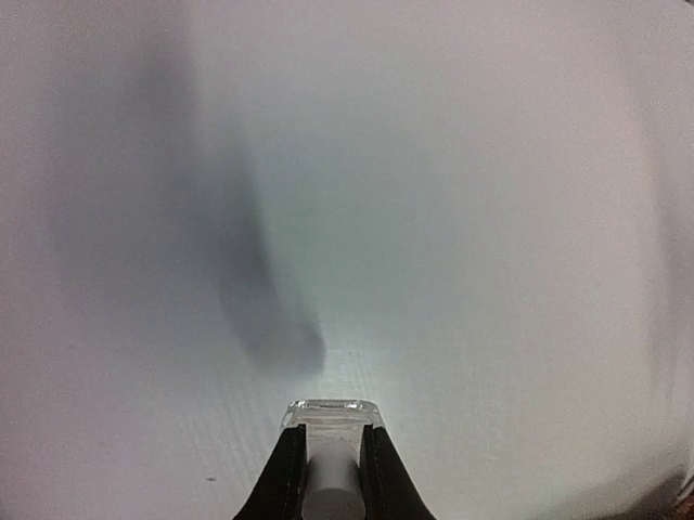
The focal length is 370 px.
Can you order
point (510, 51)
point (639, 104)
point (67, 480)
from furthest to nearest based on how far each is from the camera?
point (639, 104), point (510, 51), point (67, 480)

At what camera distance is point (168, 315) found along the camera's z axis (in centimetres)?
16.3

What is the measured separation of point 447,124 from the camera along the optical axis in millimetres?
193

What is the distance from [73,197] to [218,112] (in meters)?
0.09

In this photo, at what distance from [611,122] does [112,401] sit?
385 millimetres

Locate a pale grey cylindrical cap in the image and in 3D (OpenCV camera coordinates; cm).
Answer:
(331, 491), at (-0.1, 4.8, 6.4)

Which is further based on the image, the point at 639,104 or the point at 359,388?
the point at 639,104

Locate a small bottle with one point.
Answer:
(331, 417)

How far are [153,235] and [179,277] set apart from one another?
0.079 feet

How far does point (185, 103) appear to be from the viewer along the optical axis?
0.17m

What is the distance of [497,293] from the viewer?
199 millimetres

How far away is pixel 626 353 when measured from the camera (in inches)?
9.06

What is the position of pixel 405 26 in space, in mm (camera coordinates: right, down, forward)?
(40, -134, 188)

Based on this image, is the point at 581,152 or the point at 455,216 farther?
the point at 581,152

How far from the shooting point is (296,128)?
17.6cm

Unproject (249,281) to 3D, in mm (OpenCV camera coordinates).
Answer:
(-42, 13, 172)

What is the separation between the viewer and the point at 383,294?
18.5 centimetres

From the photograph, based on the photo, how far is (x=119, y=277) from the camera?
0.16 meters

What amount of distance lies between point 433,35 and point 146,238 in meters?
0.20
